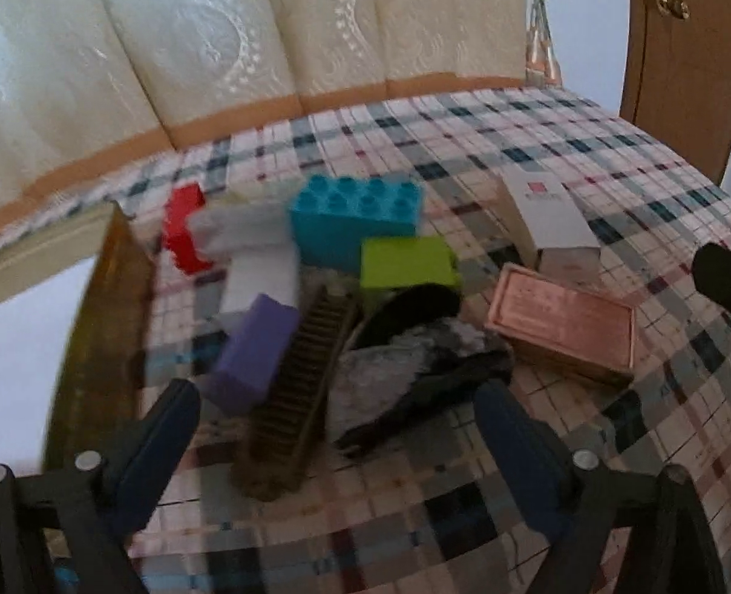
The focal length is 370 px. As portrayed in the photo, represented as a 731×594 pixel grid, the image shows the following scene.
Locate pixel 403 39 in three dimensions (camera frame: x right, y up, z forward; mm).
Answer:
(47, 273, 326)

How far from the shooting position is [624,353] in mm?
131

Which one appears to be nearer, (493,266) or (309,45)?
(493,266)

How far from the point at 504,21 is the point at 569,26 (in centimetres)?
18.9

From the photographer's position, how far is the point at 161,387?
0.156m

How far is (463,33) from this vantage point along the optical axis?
1.101 ft

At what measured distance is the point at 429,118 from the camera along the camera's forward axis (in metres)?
0.338

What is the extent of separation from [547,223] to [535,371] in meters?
0.079

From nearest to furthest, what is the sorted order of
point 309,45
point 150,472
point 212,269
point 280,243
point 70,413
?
point 150,472
point 70,413
point 280,243
point 212,269
point 309,45

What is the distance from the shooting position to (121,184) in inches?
12.31

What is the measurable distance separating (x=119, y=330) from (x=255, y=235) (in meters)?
0.086

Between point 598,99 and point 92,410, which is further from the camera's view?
point 598,99

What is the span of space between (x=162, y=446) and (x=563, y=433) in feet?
0.466

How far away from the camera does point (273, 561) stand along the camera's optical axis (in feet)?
0.342

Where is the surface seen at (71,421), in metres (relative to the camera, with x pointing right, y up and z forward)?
(-0.105, -0.047, 0.097)

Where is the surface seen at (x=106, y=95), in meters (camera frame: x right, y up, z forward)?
(-0.259, 0.203, 0.265)

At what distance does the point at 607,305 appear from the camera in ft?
0.485

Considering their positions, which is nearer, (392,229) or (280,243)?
(392,229)

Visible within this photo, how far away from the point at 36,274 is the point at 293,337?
0.228m

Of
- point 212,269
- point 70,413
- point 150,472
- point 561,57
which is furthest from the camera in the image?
point 561,57

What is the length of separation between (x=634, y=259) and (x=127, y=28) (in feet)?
1.521

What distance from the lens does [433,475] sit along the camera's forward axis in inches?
4.91

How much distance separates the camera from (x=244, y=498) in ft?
0.397
